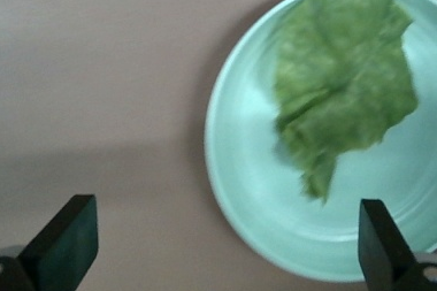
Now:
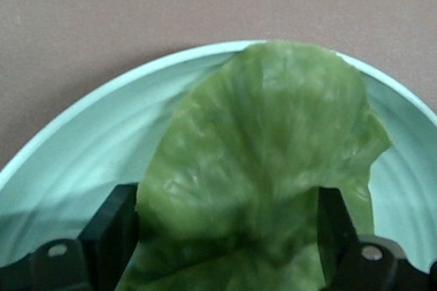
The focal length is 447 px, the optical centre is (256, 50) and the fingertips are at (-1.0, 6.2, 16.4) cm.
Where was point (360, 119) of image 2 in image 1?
[388, 11]
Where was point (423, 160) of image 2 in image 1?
[436, 25]
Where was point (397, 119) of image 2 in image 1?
[415, 6]
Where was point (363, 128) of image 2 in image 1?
[391, 16]
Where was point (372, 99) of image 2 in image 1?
out of view
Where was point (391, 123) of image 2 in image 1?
[412, 9]
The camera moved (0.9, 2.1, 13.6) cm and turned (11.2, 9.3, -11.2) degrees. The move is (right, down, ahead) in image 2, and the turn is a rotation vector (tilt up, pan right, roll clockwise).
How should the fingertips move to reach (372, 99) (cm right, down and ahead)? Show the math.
Same point in image 1: out of view, so can't triangulate
Estimated depth ≈ 16.0 cm
Right of the camera = (x - centre x) · depth / focal length = (372 - 256) · 16.0 / 447 = 4.2 cm
Down from the camera = (y - centre y) · depth / focal length = (99 - 50) · 16.0 / 447 = 1.8 cm
From the fingertips = (right, down, depth) - fingertips = (4.2, 1.8, 16.0) - (-1.0, 6.2, 16.4) = (5.2, -4.4, -0.4) cm
Between the fingers? no
